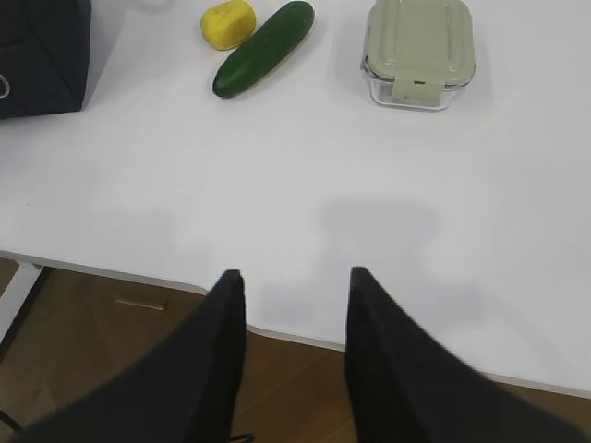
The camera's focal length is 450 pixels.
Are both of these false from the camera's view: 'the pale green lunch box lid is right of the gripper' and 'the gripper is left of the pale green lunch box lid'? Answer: no
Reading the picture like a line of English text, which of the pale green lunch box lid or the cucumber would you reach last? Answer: the pale green lunch box lid
